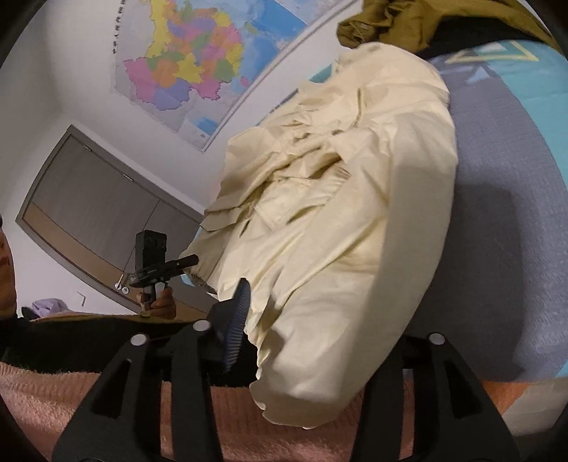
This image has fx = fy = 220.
Query: Depth of point (292, 70) from the viewer?
Result: 46.5 centimetres.
Query: Point (212, 339) or point (182, 238), which one's closer?
Result: Point (212, 339).
Query: So how far away from us is point (253, 101) in this picture?
Result: 60.8 centimetres.
Query: Point (216, 75) closer than 20 centimetres to the lens? Yes or no?
Result: No.
